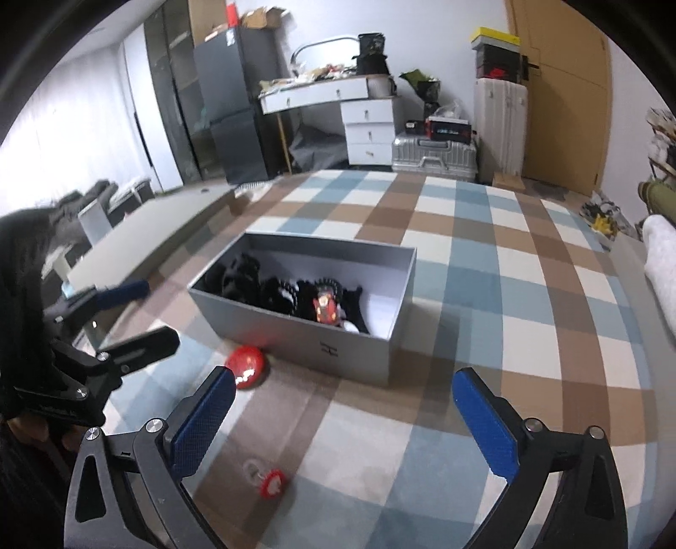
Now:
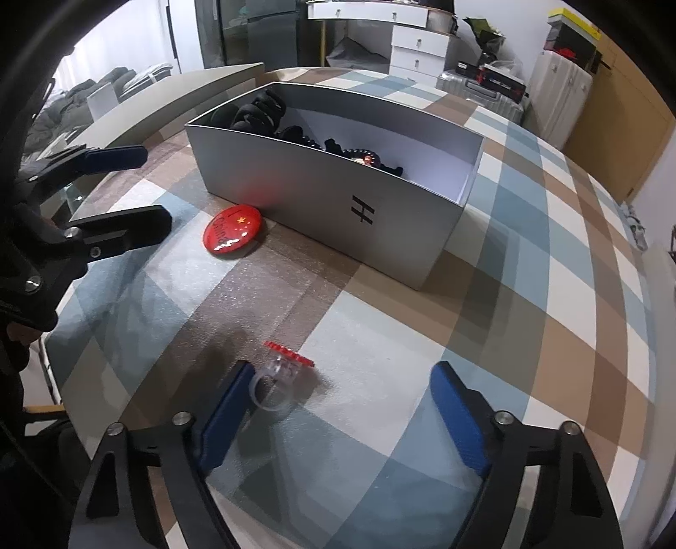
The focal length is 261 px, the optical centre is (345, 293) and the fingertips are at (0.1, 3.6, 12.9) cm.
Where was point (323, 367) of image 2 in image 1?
[327, 456]
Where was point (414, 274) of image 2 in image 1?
[379, 380]
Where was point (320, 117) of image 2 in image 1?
[289, 257]
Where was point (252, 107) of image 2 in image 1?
[235, 273]
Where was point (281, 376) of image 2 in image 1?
[297, 470]
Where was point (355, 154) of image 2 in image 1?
[323, 285]
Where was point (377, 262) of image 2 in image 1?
[352, 376]
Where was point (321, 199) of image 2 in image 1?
[301, 344]
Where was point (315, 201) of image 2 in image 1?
[298, 345]
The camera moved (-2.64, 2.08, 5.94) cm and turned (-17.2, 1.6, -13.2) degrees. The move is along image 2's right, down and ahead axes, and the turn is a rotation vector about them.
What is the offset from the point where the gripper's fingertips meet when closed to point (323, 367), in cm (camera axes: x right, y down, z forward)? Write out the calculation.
Same point in image 1: (327, 456)
Lens distortion: too large to triangulate
Depth by eye ≈ 12.3 cm
Right of the camera = (x - centre x) × depth / focal length = (323 - 345) × 12.3 / 261 = -1.0 cm
Down from the camera = (y - centre y) × depth / focal length = (367 - 293) × 12.3 / 261 = 3.5 cm
From the fingertips = (right, down, depth) - fingertips = (-1.0, 3.5, 12.3) - (0.1, 3.6, 12.9) = (-1.1, -0.1, -0.6) cm
Between the fingers? yes
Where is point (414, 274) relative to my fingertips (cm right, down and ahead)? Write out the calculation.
Same point in image 1: (379, 380)
Lens distortion: small
With the camera's turn undone = (379, 380) rotated by (17.2, -1.6, 13.2) degrees = (359, 303)
Shift in x = 359 - 414 = -55 px
Pixels from centre = 359 - 345 = 14 px
Depth = (focal length × move right - pixels from centre × move ahead) / shift = (261 × (-2.64) - 14 × 5.94) / (-55) = (-689.04 - 83.16) / (-55) = -772.2 / (-55) = 14.0 cm
Right of the camera = (x - centre x) × depth / focal length = (414 - 345) × 14.0 / 261 = 3.7 cm
Down from the camera = (y - centre y) × depth / focal length = (274 - 293) × 14.0 / 261 = -1.0 cm
From the fingertips = (right, down, depth) - fingertips = (3.7, -1.0, 14.0) - (0.1, 3.6, 12.9) = (3.6, -4.6, 1.1) cm
Between the fingers? no
